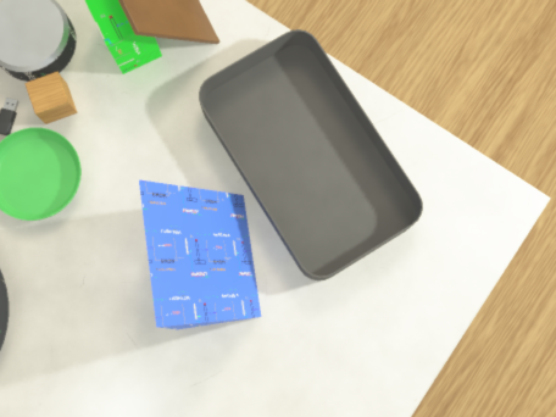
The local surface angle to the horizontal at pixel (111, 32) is 0°.
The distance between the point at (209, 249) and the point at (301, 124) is 6.6 inches.
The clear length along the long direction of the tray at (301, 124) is 8.7 inches.
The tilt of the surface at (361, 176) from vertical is 90°.
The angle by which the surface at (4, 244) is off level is 0°.
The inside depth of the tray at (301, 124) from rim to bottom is 1.3 inches.
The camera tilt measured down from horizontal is 79°.
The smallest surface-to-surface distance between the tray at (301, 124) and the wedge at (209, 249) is 0.3 inches.
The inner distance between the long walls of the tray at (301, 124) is 5.0 inches.
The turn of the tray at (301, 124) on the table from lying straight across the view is 58°.
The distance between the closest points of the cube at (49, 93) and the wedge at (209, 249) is 5.1 inches.
